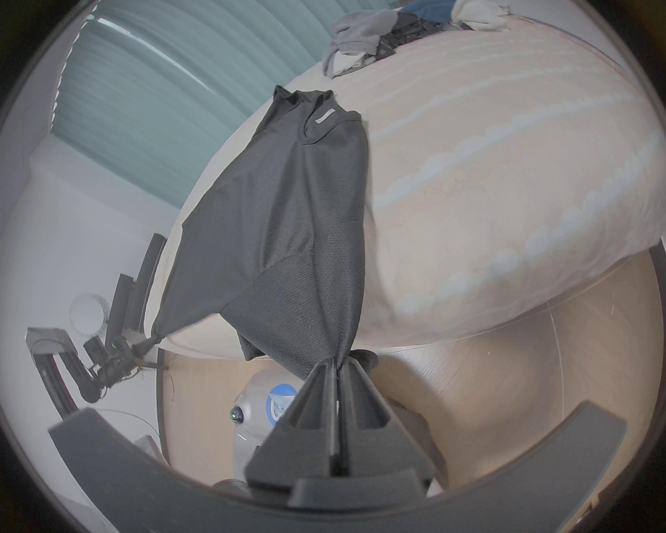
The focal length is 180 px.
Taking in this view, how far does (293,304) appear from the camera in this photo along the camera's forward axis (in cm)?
13.1

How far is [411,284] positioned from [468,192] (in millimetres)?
64

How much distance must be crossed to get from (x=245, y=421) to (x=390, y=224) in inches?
18.89

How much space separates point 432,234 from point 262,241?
0.513ft

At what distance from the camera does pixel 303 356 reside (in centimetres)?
11.0

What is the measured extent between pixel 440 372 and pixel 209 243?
57.5 cm

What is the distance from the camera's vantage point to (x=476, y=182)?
82 mm

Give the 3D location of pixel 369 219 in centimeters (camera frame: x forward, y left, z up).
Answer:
(11.7, -2.5, 3.2)

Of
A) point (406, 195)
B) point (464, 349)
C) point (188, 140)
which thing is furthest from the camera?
point (188, 140)

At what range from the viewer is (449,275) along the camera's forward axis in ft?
0.301

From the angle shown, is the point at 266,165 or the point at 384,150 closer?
the point at 384,150

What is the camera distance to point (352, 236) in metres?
0.114

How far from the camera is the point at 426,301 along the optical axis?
104 millimetres

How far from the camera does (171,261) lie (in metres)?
0.506

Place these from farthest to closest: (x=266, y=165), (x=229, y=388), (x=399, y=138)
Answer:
1. (x=229, y=388)
2. (x=266, y=165)
3. (x=399, y=138)

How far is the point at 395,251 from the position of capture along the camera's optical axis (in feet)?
0.341

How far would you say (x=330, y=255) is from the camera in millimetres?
119

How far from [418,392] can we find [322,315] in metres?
0.439

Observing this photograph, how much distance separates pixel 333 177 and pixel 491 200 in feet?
0.383

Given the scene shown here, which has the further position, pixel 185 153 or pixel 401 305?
pixel 185 153

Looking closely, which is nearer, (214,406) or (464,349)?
(464,349)

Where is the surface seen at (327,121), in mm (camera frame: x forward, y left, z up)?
(188, 7, 182)

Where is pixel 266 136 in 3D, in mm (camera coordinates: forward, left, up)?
(322, 142, 279)
